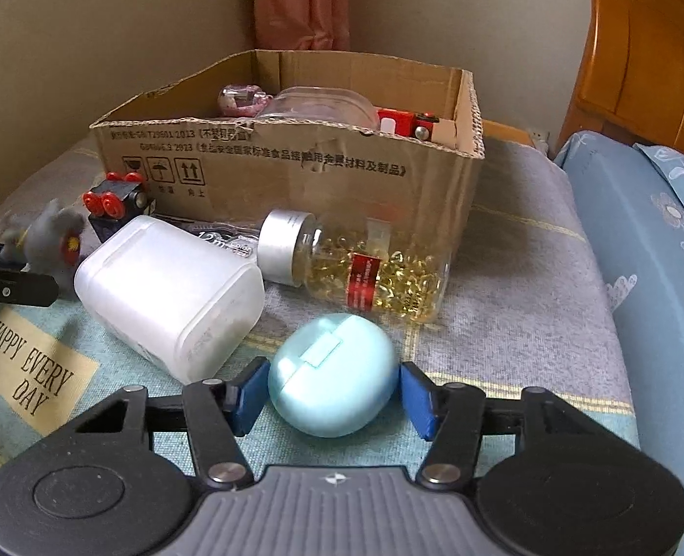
<question>Work out how far point (282, 436) is from the camera's viewpoint. (Unit: centimetres)</question>
<answer>14.4 centimetres.</answer>
<question>Estimate the true distance between point (141, 313) and point (337, 409). (Unit: centimetres)</question>
<answer>9.1 centimetres.</answer>
<question>Not the pixel distance, the real one: how far is point (42, 241) from point (282, 436)? (Unit: centimetres)</question>
<answer>17.9 centimetres.</answer>
<question>How far off is point (337, 409) from whoever took this picture? (Unit: centimetres)</question>
<answer>13.4 centimetres.</answer>
